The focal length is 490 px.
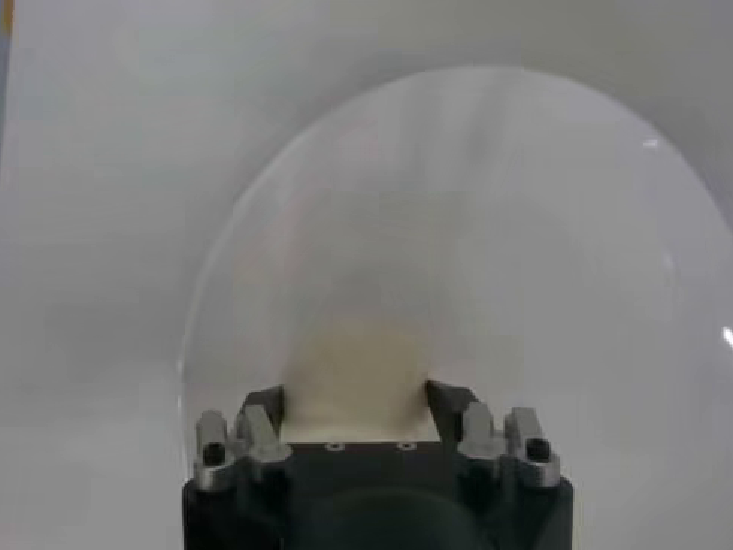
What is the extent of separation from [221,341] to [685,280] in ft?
0.841

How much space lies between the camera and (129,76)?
22.9cm

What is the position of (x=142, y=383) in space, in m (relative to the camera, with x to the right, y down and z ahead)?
(-0.110, 0.053, 0.232)

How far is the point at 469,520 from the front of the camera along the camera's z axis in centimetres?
13.0

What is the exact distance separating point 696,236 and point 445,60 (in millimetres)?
169

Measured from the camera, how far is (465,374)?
10.57 inches

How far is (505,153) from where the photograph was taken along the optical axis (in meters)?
0.261

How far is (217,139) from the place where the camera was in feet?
0.783

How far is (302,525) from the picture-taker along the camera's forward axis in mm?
127

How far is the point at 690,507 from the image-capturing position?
30.1cm

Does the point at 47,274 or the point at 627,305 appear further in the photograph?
the point at 627,305

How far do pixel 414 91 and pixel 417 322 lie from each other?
114mm

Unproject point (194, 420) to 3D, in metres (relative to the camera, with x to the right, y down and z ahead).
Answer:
(-0.081, 0.068, 0.224)

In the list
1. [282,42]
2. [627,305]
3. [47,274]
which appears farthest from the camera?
[627,305]

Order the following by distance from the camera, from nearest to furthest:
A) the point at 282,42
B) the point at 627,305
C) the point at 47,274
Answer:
the point at 47,274 → the point at 282,42 → the point at 627,305

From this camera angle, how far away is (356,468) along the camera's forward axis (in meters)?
0.151

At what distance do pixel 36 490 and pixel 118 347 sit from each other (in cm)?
7.9

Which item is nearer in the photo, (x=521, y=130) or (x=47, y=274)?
(x=47, y=274)

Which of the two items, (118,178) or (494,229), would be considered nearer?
(118,178)

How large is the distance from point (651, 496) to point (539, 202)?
0.611 ft

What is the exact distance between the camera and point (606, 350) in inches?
11.26

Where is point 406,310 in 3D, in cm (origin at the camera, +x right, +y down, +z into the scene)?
(2.1, 1.8, 25.9)

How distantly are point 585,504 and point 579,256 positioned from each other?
14.2 centimetres
